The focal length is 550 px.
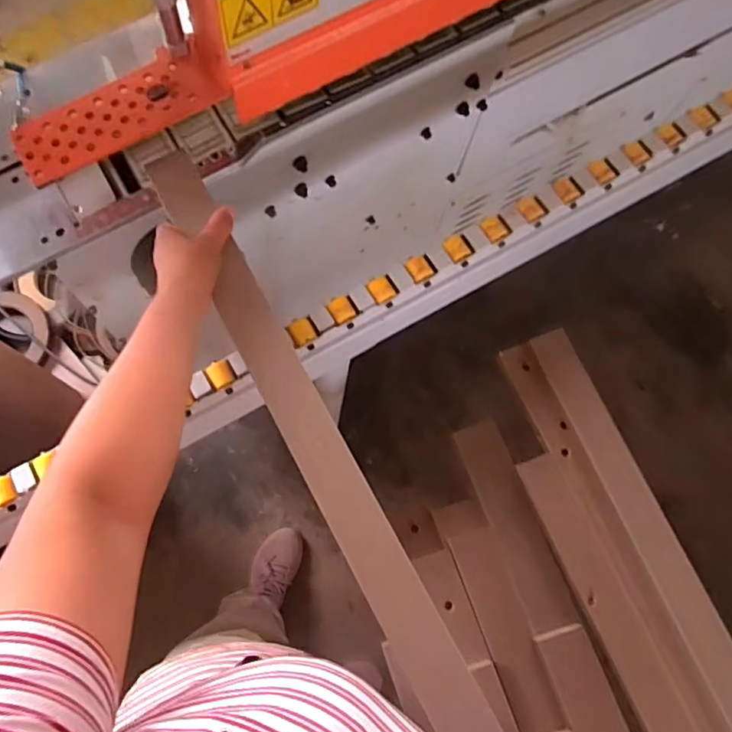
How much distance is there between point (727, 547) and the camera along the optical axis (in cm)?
179.4

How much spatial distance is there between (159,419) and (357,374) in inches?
44.82

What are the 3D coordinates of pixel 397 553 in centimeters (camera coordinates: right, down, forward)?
(2.5, 16.7, 48.9)

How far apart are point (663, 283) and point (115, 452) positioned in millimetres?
2064

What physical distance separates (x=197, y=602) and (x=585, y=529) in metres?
1.063

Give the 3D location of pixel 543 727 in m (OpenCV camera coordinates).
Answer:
(0.207, 0.433, 0.674)

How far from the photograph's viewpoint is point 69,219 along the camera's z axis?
2.007 feet

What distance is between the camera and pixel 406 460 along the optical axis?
1.573m

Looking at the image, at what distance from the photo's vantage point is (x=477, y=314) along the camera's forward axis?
67.52 inches

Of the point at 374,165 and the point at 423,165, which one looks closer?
the point at 374,165

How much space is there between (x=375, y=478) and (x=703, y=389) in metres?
1.119

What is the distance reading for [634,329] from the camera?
1748 millimetres

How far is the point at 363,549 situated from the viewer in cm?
48.9

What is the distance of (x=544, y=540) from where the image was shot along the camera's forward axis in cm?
73.3

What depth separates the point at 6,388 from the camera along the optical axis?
0.804 meters

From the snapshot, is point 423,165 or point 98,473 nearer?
point 98,473

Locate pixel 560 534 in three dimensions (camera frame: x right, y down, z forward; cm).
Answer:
(24.2, 21.7, 73.1)

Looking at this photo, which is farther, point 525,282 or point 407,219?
point 525,282

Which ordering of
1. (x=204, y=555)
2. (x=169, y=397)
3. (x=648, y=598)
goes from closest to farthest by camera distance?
(x=169, y=397), (x=648, y=598), (x=204, y=555)

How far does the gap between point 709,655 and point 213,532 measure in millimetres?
1153

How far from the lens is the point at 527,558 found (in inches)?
28.65

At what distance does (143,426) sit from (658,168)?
705 mm

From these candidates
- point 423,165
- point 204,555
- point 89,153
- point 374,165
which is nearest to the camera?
point 89,153
